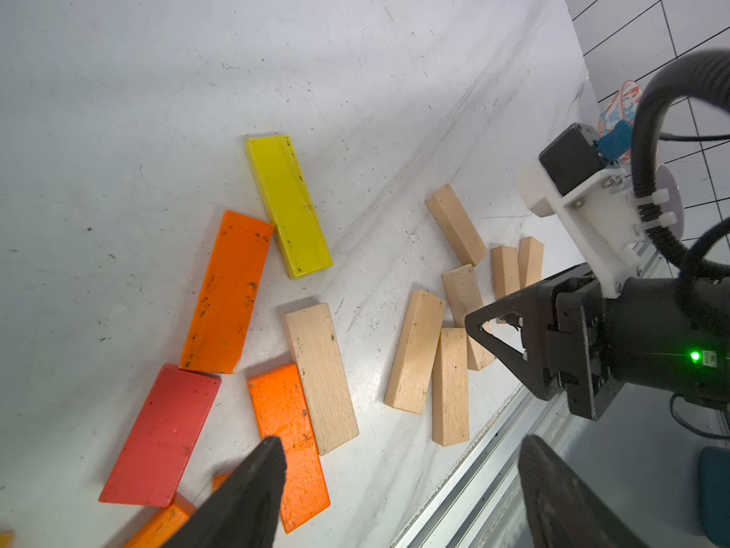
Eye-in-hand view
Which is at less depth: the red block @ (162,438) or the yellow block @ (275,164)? the red block
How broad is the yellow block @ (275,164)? 1.1 in
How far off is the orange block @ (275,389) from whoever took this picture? 7.4 in
